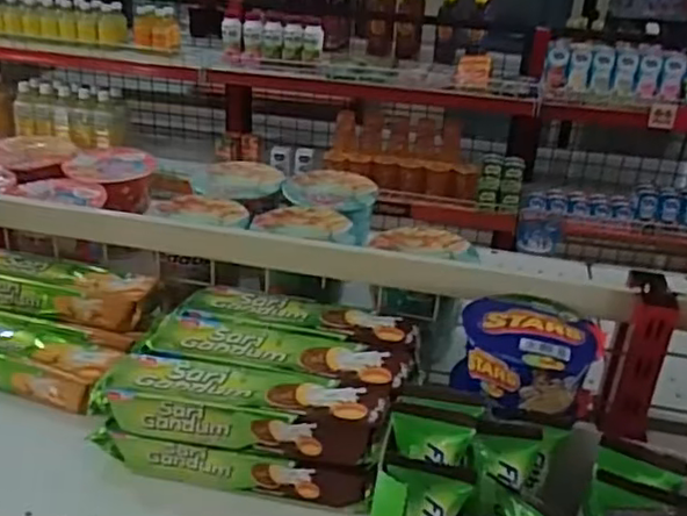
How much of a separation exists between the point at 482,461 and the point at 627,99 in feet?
4.810

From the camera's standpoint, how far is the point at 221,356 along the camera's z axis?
57.9cm

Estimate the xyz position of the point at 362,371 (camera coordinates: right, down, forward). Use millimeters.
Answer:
(15, 91, 568)

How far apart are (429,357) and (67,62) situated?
1859 millimetres

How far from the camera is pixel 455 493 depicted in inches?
15.67

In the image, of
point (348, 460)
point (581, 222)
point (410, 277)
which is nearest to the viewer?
point (348, 460)

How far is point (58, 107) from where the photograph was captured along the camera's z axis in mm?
1959

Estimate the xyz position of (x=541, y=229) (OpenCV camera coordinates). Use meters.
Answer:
(0.493, -0.071, 1.765)

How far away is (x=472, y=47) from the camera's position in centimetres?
199.6

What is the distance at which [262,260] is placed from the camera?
0.668m

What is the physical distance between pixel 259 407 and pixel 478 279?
227mm

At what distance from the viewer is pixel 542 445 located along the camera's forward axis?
0.435 meters

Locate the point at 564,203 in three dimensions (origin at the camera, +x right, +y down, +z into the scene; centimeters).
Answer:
(54.7, -13.4, 175.5)

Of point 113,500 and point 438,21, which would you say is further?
point 438,21

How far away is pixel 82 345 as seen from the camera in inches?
25.51

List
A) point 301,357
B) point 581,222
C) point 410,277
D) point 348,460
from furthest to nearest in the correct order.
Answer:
point 581,222 > point 410,277 > point 301,357 > point 348,460

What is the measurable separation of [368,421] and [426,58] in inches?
67.41

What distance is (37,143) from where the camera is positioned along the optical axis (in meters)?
0.902

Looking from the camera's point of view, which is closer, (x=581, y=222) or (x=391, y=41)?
(x=581, y=222)

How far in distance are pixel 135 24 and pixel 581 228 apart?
4.324 ft

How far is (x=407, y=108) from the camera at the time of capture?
204.1 centimetres

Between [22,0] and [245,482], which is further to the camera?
[22,0]

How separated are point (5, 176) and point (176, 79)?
4.904 ft
